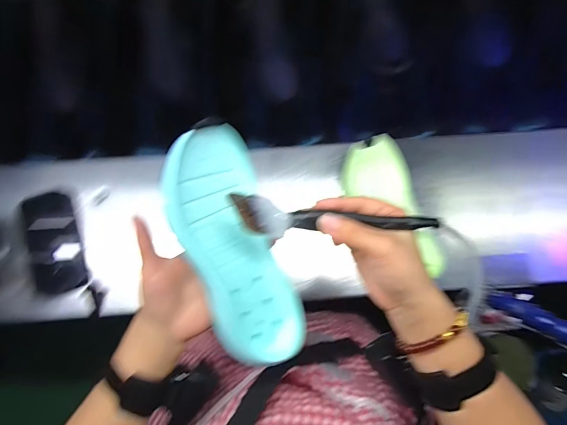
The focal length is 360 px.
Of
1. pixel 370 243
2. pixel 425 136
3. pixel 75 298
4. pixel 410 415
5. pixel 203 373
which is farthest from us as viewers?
pixel 425 136

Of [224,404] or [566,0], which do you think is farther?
[566,0]

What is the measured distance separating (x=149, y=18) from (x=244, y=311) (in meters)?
0.578

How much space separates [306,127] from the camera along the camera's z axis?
65.5cm

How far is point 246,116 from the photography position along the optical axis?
2.115 feet

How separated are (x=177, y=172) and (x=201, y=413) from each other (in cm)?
27.2

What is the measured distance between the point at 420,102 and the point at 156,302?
22.65 inches

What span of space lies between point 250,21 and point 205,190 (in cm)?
46.5

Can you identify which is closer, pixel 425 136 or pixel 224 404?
pixel 224 404

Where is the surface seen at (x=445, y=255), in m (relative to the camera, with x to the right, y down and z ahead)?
(0.221, 0.059, 0.490)

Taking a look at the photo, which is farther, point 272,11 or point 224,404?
point 272,11

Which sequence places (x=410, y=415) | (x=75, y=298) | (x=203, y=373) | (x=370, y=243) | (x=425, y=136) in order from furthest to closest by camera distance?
(x=425, y=136), (x=75, y=298), (x=410, y=415), (x=203, y=373), (x=370, y=243)

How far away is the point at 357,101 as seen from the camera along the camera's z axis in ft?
2.154

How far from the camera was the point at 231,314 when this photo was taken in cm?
32.5

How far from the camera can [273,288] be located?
0.348 meters

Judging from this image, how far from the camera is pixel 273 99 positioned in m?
0.645

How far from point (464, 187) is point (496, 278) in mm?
161

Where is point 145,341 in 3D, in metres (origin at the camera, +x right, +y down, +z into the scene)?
(-0.127, 0.118, 0.331)

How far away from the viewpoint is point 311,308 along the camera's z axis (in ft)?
1.858

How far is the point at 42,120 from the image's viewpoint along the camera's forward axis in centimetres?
65.4

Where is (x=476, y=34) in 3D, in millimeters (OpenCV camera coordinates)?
(360, -331, 669)

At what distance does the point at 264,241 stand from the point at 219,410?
0.626ft

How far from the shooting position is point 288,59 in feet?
2.120
